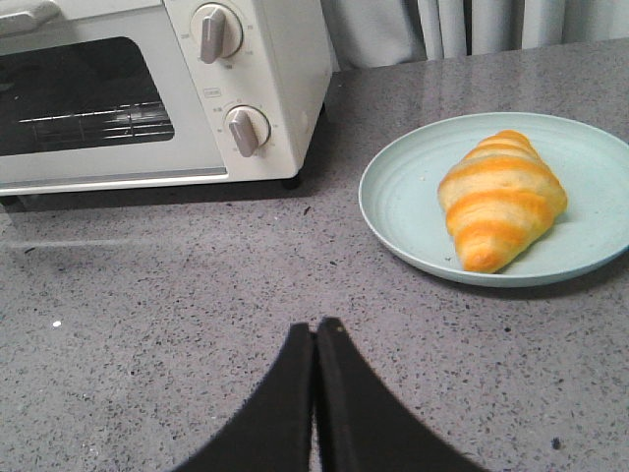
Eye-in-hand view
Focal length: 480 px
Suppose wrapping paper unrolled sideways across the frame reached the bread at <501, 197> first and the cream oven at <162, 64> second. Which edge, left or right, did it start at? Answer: Right.
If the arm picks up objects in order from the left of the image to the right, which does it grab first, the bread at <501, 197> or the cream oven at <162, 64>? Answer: The cream oven.
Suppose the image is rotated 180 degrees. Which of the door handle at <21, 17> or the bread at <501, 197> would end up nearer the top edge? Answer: The bread.
